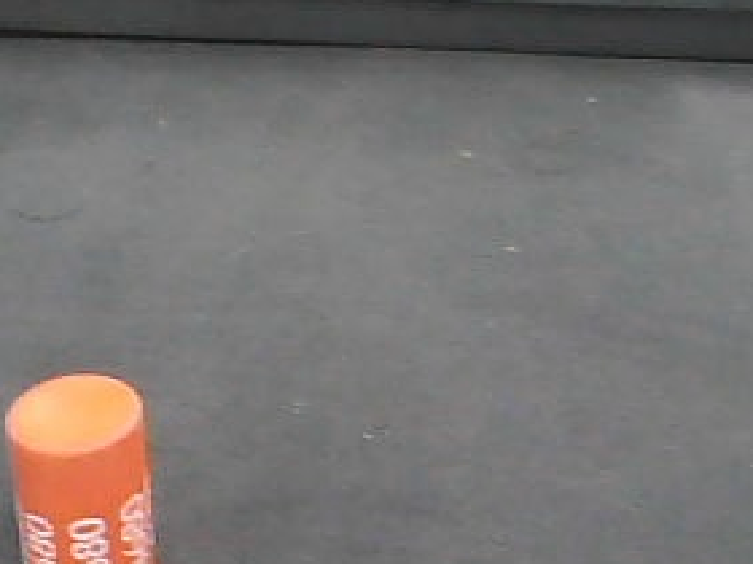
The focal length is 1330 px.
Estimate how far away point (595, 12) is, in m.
0.925
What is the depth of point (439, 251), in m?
0.703
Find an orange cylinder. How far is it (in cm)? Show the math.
Pixel: (76, 428)
Endpoints: (18, 508), (149, 493)
Apparent size = sqrt((149 - 18)^2 + (508 - 493)^2) = 132 px
Physical size: about 4.3 cm
Depth = focal length * physical size / apparent size = 1330 * 4.3 / 132 = 43.3 cm
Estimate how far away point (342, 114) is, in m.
0.848
